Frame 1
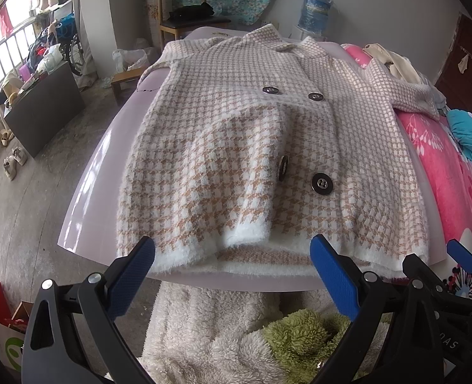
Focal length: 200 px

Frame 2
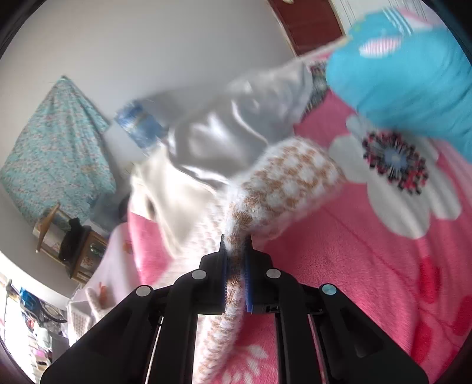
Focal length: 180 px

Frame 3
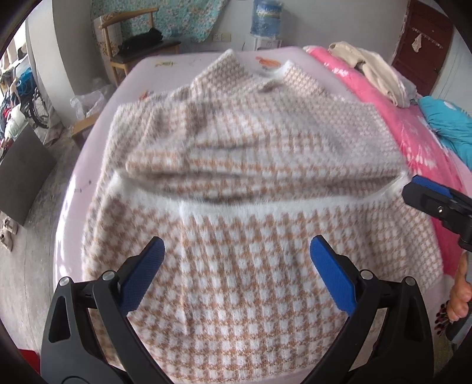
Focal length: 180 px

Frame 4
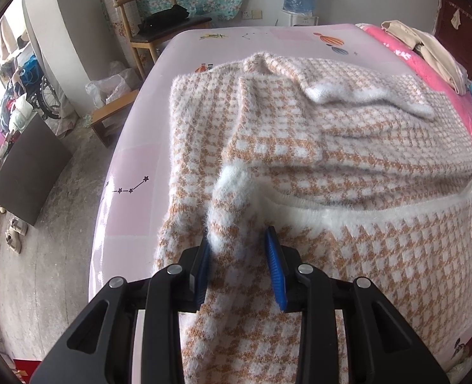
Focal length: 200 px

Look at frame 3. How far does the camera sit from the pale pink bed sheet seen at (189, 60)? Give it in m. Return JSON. {"result_m": 0.419}
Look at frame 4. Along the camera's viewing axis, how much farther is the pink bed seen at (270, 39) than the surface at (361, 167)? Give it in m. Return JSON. {"result_m": 0.211}
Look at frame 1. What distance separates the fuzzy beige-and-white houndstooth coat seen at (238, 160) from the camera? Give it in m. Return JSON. {"result_m": 0.210}
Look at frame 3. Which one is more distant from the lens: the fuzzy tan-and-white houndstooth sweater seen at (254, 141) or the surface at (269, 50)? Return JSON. {"result": "surface at (269, 50)"}
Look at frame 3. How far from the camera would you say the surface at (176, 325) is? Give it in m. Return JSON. {"result_m": 0.110}
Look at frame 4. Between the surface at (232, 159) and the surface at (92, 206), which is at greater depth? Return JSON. {"result": "surface at (92, 206)"}
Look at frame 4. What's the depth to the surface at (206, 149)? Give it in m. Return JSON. {"result_m": 0.152}
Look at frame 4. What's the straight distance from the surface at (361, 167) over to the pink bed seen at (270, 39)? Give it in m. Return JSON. {"result_m": 0.384}
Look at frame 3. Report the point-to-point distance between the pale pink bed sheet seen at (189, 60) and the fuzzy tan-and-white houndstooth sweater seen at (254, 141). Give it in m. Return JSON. {"result_m": 0.419}
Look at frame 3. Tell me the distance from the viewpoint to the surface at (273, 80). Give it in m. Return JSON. {"result_m": 0.300}
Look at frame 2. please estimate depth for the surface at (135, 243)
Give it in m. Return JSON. {"result_m": 0.359}
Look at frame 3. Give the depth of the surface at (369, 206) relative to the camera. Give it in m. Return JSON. {"result_m": 0.168}
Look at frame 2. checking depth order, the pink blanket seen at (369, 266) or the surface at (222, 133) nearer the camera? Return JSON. {"result": "pink blanket seen at (369, 266)"}
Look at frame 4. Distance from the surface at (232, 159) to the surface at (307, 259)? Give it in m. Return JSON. {"result_m": 0.083}
